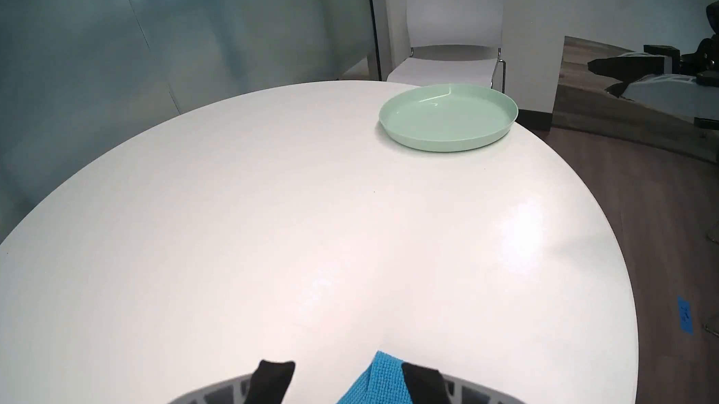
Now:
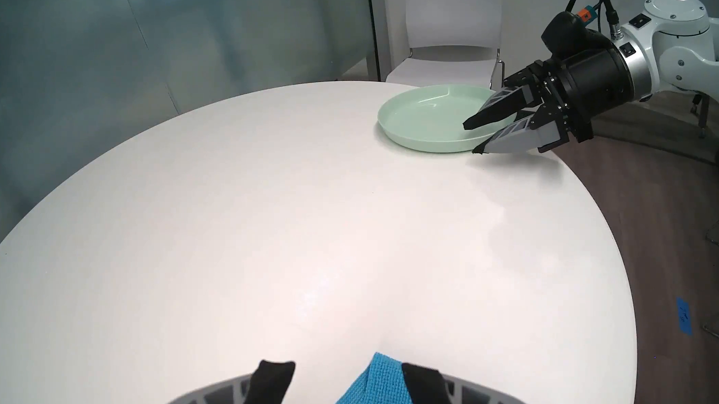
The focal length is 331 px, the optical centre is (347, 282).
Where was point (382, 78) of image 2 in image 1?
[383, 78]
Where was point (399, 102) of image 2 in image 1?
[400, 101]
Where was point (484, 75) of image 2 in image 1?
[485, 75]
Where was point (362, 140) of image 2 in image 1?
[364, 139]
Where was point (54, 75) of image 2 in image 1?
[55, 75]
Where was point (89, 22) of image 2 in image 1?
[90, 22]
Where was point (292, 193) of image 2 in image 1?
[293, 192]
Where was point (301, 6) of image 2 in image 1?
[302, 6]
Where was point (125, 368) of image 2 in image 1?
[127, 367]
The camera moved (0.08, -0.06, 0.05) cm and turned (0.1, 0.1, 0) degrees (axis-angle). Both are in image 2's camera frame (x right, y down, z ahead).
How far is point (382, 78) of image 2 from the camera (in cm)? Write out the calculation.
Match in image 1: (383, 78)
Lens distortion: too large to triangulate
Estimated depth ≈ 186.7 cm
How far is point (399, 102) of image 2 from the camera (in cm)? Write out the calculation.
Match in image 1: (400, 101)
Lens distortion: small
Corrected for the turn = (400, 101) rotated by (-0.1, -0.1, 0) degrees = (399, 102)
Disparity in x = 399 − 399 = 0 px, too small to triangulate
Estimated depth ≈ 48.1 cm
